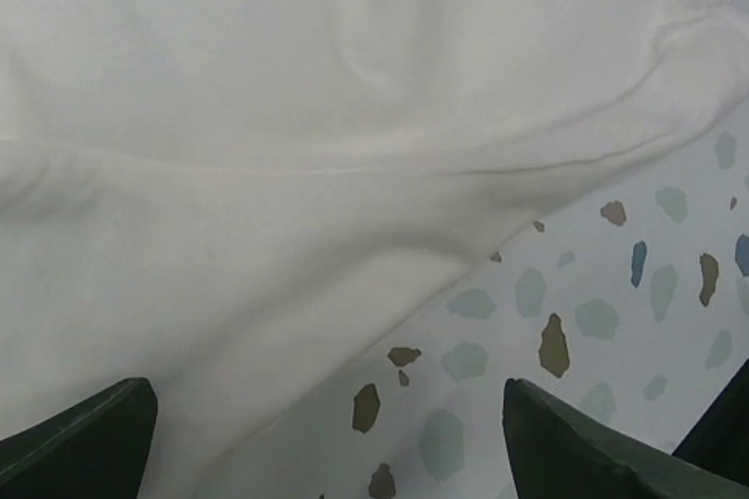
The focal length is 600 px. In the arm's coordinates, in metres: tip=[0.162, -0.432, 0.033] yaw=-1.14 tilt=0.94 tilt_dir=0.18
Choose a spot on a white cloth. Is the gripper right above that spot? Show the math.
White cloth: pixel (261, 130)
Spot straight below the gripper: (305, 385)
Error right in the picture: about -0.013 m
Error up in the picture: about 0.069 m
Picture right, in the arm's axes = (cos(yaw), sin(yaw)) = (cos(-1.14), sin(-1.14)) = (0.418, -0.909)
Picture up, in the arm's axes = (-sin(yaw), cos(yaw)) = (0.909, 0.418)
Move = error right * picture right + error up * picture up = -0.013 * (0.418, -0.909) + 0.069 * (0.909, 0.418) = (0.057, 0.041) m
New position = tip + move = (0.162, -0.432) + (0.057, 0.041) = (0.219, -0.391) m
Distance to move = sqrt(0.057^2 + 0.041^2) = 0.070 m
Lined up (within 0.02 m)? 0.070 >= 0.02, so no
